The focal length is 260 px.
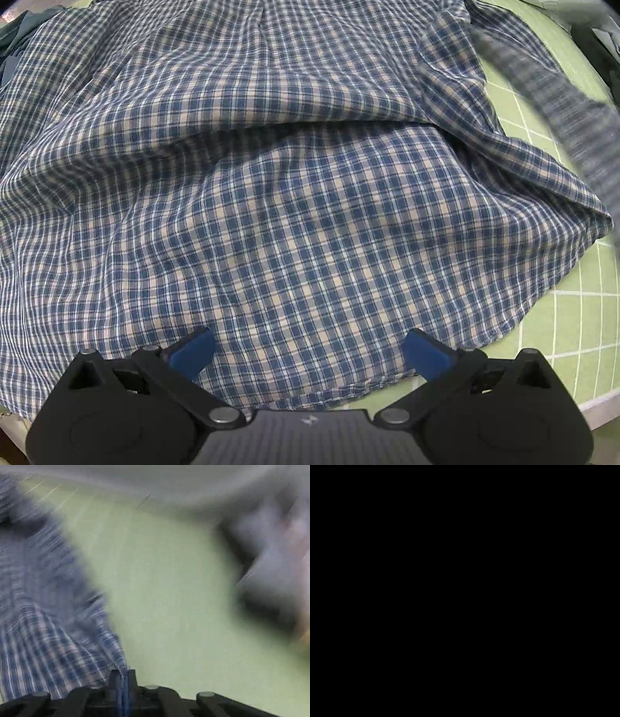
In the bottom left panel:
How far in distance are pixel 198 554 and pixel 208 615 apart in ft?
0.548

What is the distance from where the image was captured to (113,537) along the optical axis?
1.343ft

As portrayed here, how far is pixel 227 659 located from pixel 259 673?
53 mm

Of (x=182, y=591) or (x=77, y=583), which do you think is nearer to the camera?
(x=77, y=583)

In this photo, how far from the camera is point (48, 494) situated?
0.453m

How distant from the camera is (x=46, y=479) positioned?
459 mm

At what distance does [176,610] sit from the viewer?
0.327 metres

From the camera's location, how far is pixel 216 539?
0.527 m

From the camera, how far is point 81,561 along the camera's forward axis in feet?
1.056

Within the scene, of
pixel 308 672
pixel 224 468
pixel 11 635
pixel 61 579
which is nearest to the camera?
pixel 11 635

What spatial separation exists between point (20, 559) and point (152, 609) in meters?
0.176

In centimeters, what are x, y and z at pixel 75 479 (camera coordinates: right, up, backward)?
(-15.3, 22.7, -46.1)

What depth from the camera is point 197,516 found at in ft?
1.620

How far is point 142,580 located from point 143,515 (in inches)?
8.31

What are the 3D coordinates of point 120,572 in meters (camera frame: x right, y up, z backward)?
(-0.046, 0.025, -0.342)

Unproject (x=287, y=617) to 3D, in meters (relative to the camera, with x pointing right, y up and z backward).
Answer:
(0.183, -0.032, -0.318)

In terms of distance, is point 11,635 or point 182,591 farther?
point 182,591

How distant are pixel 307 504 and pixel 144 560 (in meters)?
0.283

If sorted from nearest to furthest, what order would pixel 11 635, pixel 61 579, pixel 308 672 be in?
pixel 11 635
pixel 61 579
pixel 308 672

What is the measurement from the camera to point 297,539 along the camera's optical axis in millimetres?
364

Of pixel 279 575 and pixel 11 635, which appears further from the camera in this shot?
pixel 279 575

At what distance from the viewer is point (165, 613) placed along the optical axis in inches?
12.43

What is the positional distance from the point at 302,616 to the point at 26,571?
35.5cm
